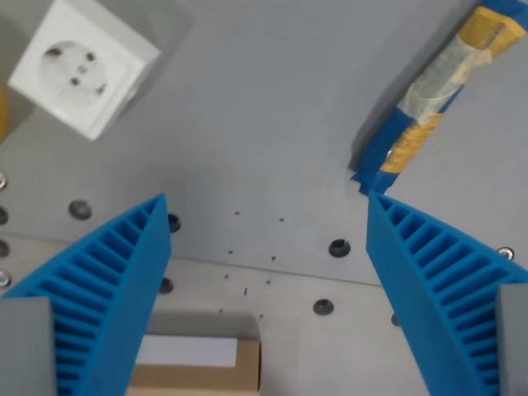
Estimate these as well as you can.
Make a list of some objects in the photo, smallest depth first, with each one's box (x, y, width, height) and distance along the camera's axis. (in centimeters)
- blue and yellow taped object: [352, 0, 176, 194], 30.9 cm
- white power socket: [8, 0, 152, 140], 31.7 cm
- orange round object: [0, 87, 8, 53], 35.6 cm
- brown cardboard box: [127, 340, 134, 56], 40.5 cm

